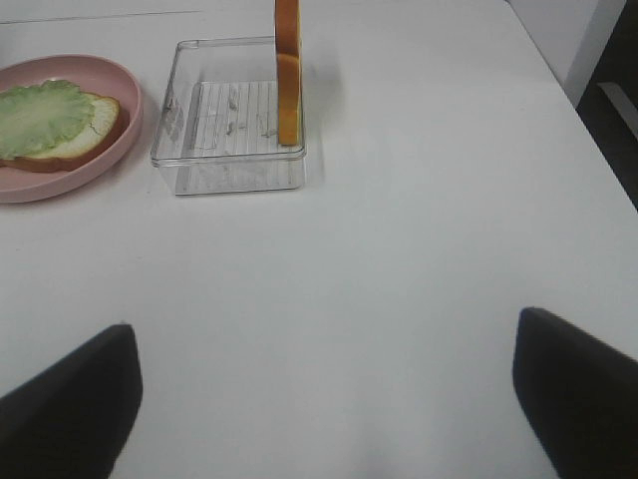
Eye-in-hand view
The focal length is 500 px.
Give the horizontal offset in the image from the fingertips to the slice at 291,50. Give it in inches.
left: 0.6
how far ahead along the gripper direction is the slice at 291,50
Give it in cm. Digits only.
34.0
